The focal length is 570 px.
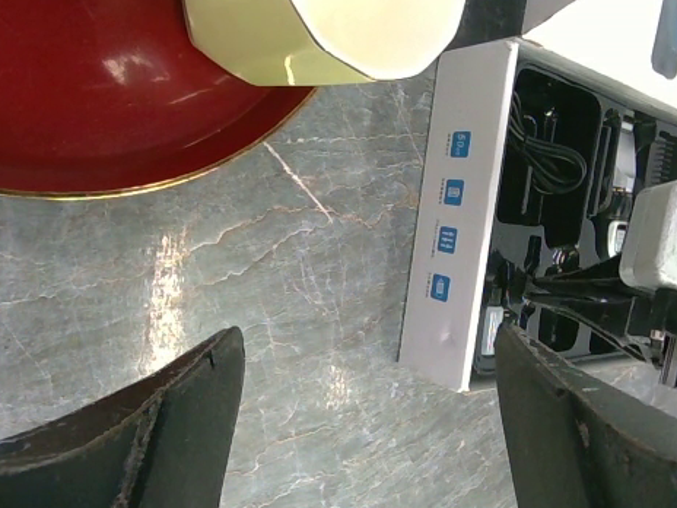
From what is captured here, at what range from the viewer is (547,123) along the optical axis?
0.412 m

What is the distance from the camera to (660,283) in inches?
8.12

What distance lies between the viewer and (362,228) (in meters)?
0.351

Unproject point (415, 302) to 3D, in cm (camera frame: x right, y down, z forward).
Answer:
(5.0, 3.2, 37.1)

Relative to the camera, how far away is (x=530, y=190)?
0.394m

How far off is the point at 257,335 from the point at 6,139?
152 mm

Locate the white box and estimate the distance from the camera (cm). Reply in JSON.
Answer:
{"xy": [463, 276], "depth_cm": 33.6}

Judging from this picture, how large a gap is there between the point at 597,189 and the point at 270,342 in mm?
258

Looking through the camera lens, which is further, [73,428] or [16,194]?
[16,194]

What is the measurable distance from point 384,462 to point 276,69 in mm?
278

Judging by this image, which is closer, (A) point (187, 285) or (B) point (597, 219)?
(A) point (187, 285)

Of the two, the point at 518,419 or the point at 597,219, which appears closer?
the point at 518,419

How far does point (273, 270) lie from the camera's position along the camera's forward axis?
321 millimetres

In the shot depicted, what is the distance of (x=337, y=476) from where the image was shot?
0.369 m

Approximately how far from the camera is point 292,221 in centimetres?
32.2

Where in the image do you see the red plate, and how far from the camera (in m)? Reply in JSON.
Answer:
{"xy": [31, 85], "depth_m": 0.239}

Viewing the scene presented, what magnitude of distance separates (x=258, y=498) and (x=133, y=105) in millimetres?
228

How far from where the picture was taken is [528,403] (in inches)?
4.36

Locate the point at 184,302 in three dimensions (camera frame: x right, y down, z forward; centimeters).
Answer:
(-7.8, 2.5, 29.4)
